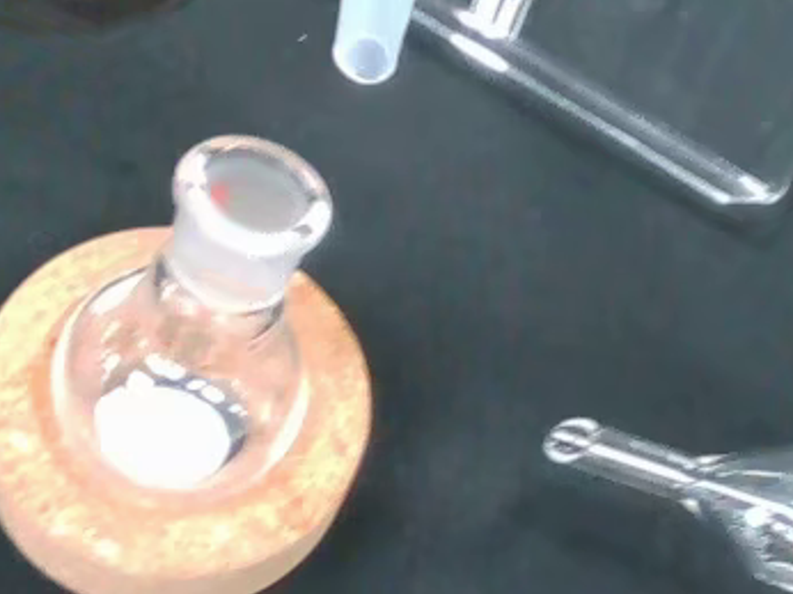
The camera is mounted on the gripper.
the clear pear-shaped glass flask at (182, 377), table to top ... 100 mm.
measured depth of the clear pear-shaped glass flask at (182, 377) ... 271 mm.
